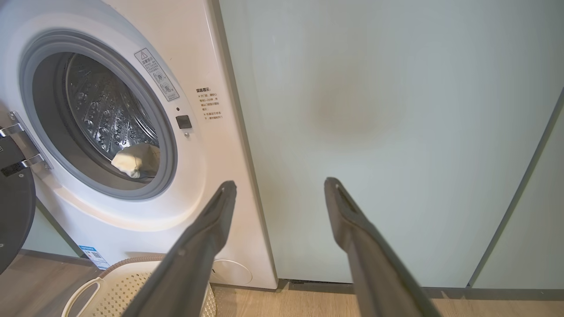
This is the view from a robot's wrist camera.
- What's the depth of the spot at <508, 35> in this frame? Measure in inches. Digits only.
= 9.0
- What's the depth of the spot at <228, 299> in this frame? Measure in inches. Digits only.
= 23.6
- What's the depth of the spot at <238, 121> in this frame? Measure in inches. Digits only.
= 13.0
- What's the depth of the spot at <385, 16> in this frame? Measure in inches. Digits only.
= 9.4
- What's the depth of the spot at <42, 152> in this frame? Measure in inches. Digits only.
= 18.6
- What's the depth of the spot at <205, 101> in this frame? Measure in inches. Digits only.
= 12.7
